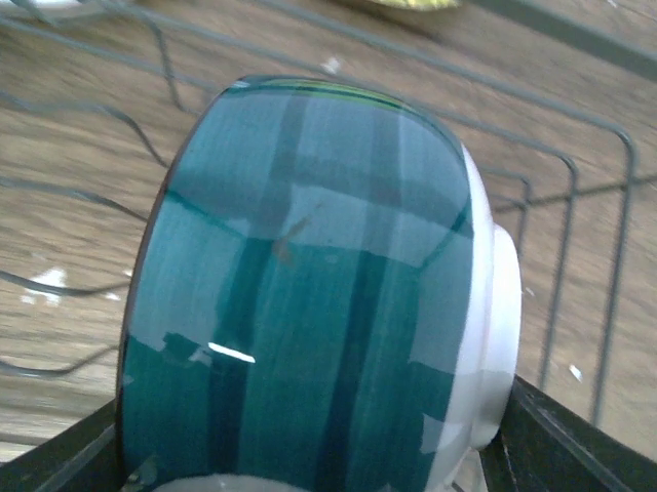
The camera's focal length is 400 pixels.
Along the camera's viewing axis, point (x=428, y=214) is 6.3 cm out.
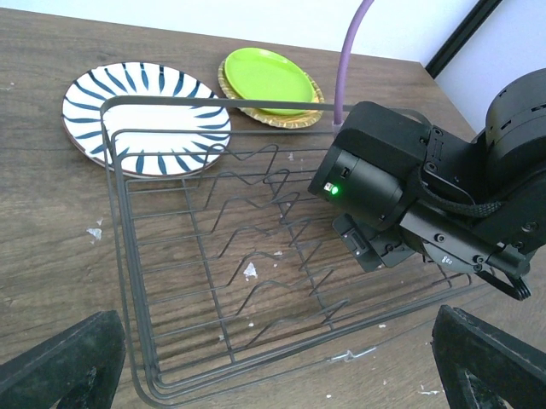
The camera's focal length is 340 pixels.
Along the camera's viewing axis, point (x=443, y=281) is 45.8 cm out.
